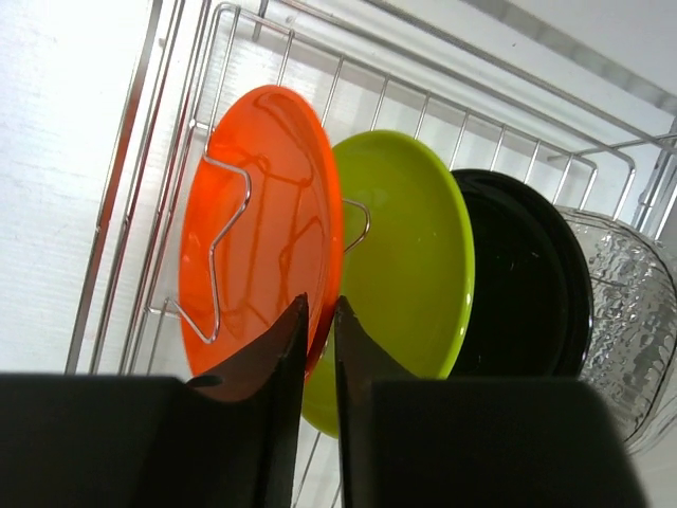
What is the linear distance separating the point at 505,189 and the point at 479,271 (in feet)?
0.15

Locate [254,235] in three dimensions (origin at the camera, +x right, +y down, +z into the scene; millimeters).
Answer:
(-40, -12, 198)

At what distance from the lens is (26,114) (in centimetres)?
22.0

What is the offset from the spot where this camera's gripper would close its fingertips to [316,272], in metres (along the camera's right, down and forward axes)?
(-0.002, -0.012, 0.010)

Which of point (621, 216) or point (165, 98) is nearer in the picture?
point (165, 98)

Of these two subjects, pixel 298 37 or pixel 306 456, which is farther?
pixel 306 456

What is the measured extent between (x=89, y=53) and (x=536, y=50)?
0.29 m

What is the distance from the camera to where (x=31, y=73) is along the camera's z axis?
0.709 ft

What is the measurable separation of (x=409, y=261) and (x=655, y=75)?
301mm

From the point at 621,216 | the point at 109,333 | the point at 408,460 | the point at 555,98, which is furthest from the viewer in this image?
the point at 621,216

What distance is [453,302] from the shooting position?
0.526 ft

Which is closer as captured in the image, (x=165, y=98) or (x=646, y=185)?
(x=165, y=98)

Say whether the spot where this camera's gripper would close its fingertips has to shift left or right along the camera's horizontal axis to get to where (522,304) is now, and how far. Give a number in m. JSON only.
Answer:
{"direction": "right", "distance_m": 0.099}

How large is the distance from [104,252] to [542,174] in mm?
314

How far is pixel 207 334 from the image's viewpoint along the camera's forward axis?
22.2 cm

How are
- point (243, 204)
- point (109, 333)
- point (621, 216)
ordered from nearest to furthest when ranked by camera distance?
point (243, 204)
point (109, 333)
point (621, 216)

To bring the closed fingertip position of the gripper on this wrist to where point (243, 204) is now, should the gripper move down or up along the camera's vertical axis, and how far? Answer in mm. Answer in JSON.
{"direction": "up", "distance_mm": 42}

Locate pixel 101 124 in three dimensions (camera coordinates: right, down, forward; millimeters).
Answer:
(-134, -77, 231)

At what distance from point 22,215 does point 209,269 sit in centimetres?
11.3

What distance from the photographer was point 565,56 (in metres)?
0.30

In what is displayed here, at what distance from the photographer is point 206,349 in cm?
21.9

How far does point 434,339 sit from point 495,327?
0.07 m

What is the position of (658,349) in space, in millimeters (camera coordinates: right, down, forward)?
(162, 45, 207)

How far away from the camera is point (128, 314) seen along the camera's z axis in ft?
0.86

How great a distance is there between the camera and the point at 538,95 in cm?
30.1

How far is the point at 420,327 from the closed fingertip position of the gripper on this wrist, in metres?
0.05

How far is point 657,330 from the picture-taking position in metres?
0.21
